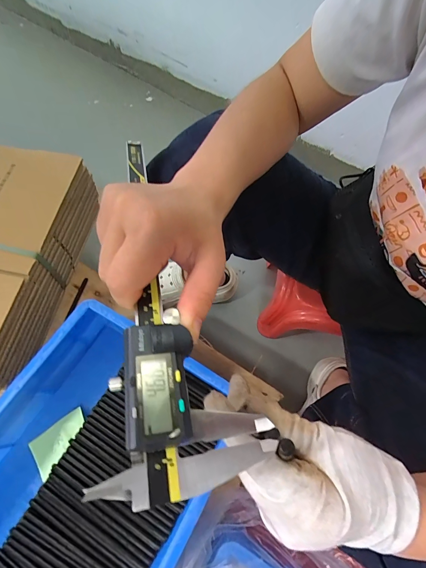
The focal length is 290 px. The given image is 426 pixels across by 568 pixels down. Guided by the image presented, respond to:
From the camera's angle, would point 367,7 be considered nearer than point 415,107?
Yes

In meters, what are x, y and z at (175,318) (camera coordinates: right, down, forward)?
(-0.021, 0.020, 0.165)

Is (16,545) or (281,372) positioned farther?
(281,372)

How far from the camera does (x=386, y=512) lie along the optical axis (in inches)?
6.22

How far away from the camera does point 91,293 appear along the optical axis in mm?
587

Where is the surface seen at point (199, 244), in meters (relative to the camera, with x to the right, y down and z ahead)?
(-0.008, -0.023, 0.172)

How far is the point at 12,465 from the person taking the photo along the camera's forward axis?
0.46m

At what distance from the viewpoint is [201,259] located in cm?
17.2

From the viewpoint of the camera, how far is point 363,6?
0.20 meters

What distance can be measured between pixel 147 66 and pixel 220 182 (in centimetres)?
117.3

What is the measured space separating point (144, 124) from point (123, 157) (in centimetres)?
29.9

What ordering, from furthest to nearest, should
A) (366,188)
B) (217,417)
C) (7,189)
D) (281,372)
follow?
(281,372) > (7,189) > (366,188) > (217,417)

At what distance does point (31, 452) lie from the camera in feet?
1.54

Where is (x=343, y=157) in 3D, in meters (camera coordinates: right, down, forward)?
(0.375, -0.364, 0.825)

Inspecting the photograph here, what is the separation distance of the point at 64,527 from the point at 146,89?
133.1 cm

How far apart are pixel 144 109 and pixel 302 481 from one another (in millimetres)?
1233

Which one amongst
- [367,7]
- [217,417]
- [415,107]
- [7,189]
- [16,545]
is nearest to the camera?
[217,417]

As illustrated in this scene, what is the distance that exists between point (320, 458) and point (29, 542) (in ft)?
1.52

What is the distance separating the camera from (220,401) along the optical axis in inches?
6.66

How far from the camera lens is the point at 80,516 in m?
0.39

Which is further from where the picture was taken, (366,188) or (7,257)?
(7,257)

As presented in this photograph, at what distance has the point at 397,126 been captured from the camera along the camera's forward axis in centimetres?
23.7

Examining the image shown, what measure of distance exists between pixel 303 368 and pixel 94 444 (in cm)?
46.4
